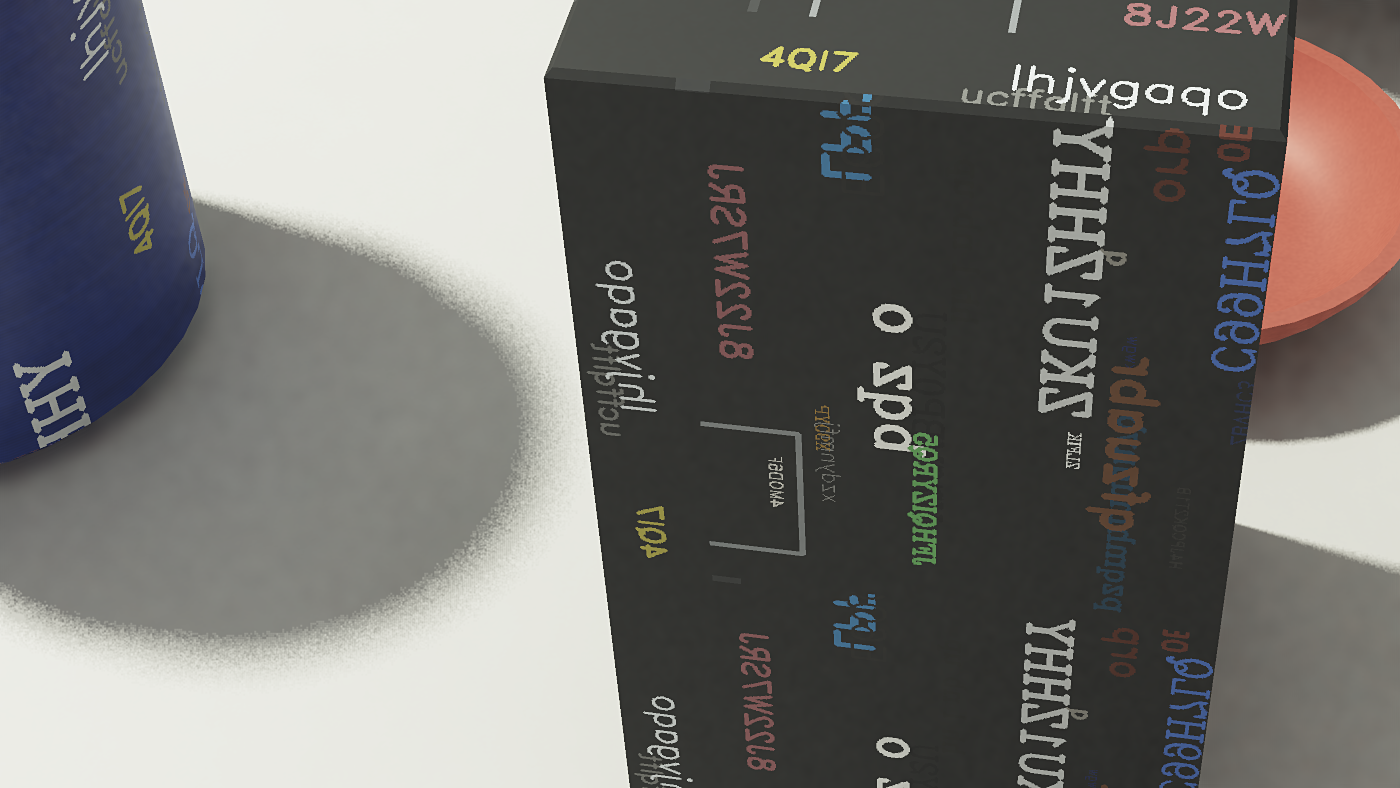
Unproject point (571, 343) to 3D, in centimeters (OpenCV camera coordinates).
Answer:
(-2.1, -0.8, 42.0)

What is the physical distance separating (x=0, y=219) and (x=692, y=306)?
0.138 m

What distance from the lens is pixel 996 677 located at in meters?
0.311

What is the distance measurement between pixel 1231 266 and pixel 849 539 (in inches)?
2.42

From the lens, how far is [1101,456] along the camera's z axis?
28.1 cm

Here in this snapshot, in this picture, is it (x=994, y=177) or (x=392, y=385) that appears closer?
(x=994, y=177)

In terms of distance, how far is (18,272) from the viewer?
1.242ft

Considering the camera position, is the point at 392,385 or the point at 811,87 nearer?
the point at 811,87

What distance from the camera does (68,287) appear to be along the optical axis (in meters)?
0.387

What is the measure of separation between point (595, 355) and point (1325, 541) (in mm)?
143

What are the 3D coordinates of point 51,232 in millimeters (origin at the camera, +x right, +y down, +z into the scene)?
(-95, -24, 379)

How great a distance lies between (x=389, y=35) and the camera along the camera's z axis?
48.0 cm

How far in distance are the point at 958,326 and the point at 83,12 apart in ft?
0.515

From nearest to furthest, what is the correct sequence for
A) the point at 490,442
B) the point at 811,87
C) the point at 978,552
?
the point at 811,87 → the point at 978,552 → the point at 490,442

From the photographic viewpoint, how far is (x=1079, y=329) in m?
0.268

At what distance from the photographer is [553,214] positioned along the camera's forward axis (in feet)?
1.451

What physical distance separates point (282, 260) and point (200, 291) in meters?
0.019

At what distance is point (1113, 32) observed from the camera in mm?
258

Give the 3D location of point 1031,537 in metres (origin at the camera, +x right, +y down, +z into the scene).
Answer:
(0.037, 0.016, 0.292)

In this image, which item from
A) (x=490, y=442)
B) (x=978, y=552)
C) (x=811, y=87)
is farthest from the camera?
(x=490, y=442)

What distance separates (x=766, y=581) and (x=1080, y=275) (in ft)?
0.209

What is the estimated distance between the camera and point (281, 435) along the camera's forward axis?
40.8 cm

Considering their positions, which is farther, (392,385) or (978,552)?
(392,385)
